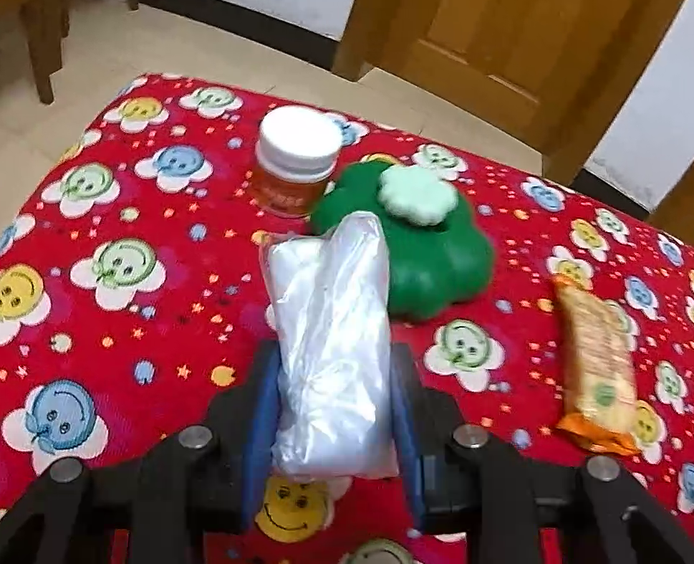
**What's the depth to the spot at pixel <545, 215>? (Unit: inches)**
About 11.3 in.

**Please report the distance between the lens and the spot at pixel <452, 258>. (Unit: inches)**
Somewhere near 8.1 in.

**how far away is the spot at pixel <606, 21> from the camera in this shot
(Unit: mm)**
The camera is 1146 mm from the spot at pixel <606, 21>.

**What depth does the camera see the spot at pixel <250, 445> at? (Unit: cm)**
That's 8.0 cm.

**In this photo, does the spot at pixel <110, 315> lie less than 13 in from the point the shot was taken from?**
Yes.

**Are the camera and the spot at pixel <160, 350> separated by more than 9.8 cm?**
Yes.

